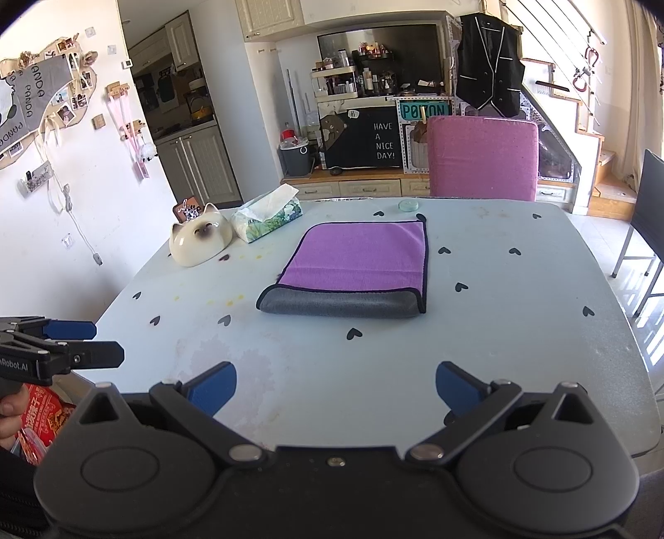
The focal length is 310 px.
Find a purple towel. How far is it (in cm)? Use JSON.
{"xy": [367, 270], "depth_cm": 61.2}
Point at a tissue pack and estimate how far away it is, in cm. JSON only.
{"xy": [268, 212], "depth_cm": 77.4}
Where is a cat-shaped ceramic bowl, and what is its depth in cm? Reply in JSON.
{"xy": [203, 236], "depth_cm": 72.1}
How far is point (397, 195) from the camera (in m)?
2.33
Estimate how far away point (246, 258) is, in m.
0.73
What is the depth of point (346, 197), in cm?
243.4
